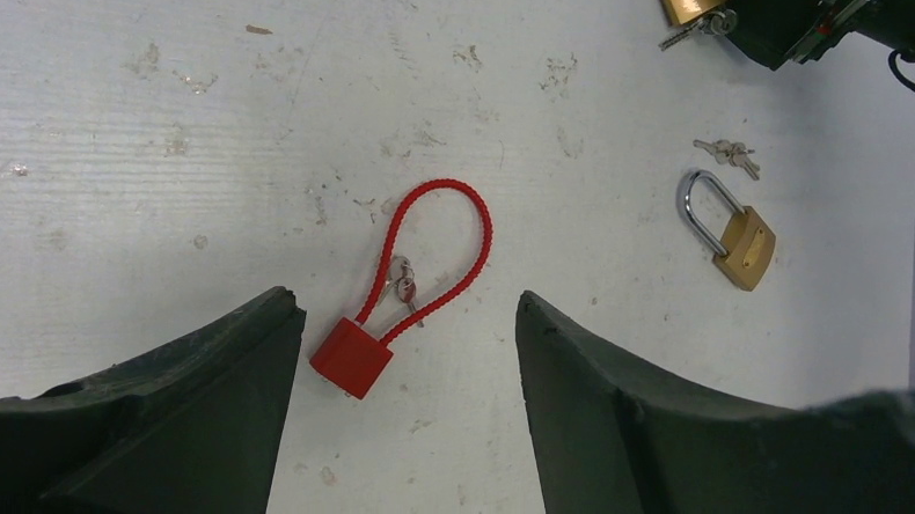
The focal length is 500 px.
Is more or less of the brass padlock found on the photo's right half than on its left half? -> More
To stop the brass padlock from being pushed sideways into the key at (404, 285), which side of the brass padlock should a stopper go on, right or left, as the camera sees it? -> Left
